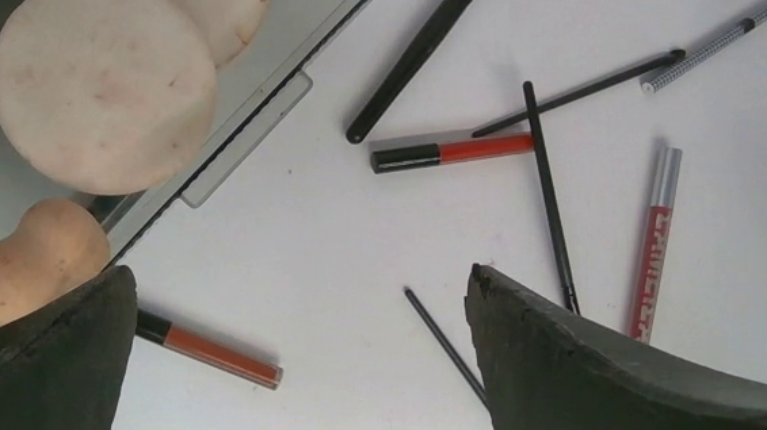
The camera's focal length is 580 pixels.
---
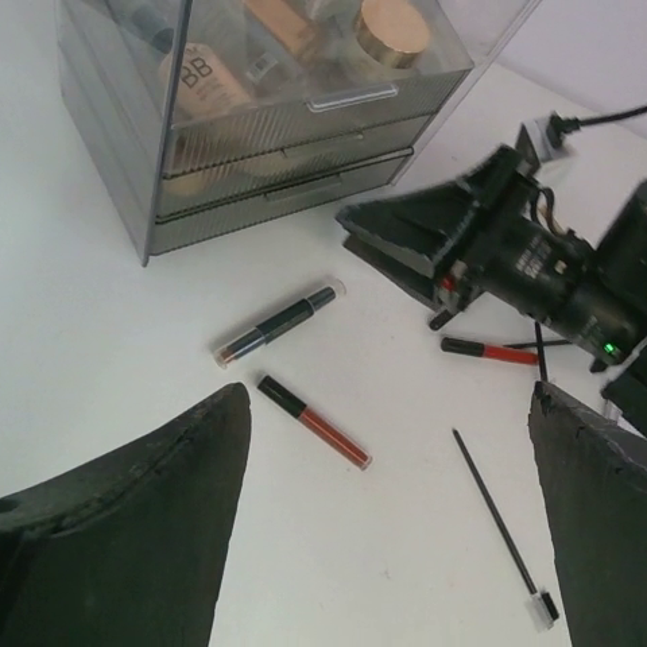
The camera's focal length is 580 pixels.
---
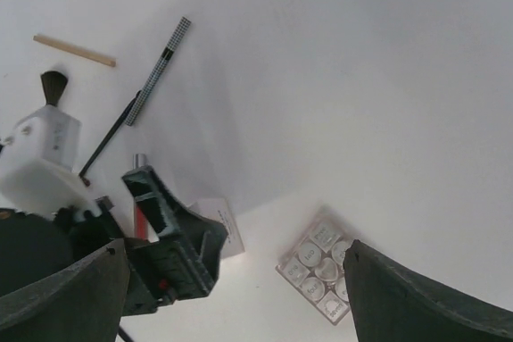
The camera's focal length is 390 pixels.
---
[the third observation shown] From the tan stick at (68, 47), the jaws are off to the right as seen in the photo.
